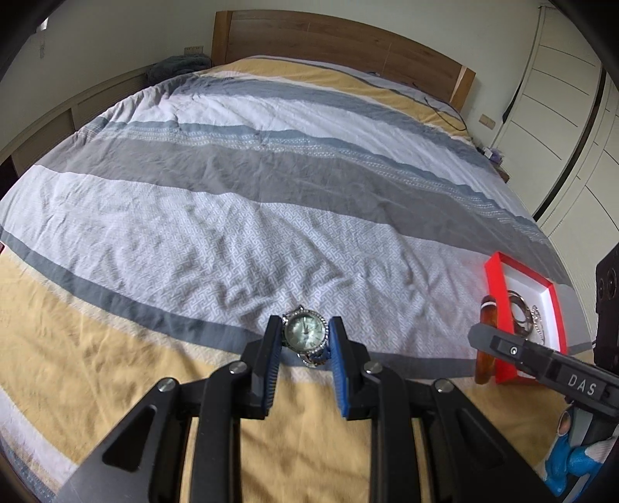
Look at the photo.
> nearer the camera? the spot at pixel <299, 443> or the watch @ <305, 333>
watch @ <305, 333>
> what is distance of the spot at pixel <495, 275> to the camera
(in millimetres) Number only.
278
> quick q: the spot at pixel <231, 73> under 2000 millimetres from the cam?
Yes.
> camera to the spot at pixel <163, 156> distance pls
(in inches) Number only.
13.7
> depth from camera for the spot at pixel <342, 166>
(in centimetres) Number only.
39.1
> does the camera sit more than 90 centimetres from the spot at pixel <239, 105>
No.
